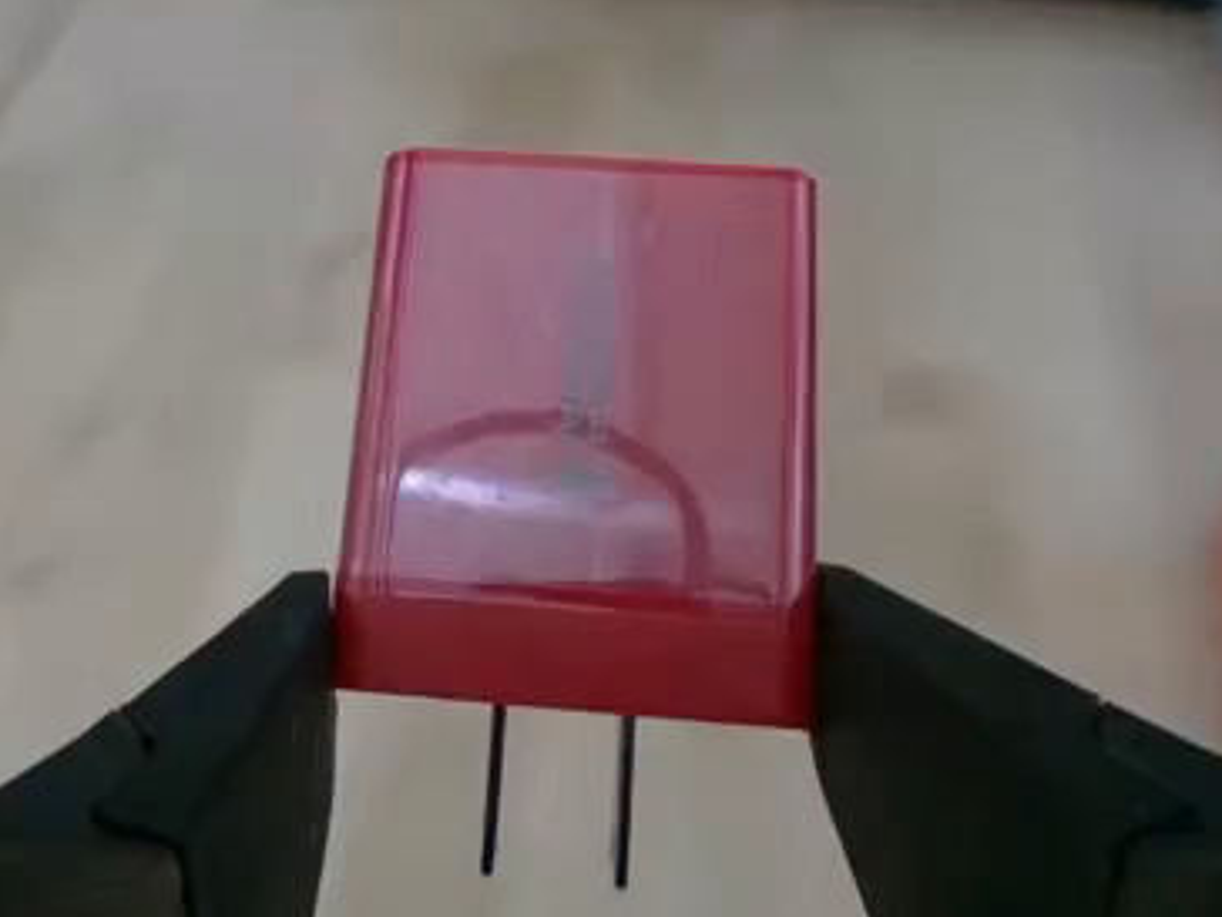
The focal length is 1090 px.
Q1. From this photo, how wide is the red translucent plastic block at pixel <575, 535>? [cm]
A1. about 4.0 cm

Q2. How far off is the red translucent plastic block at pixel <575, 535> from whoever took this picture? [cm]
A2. about 9.4 cm

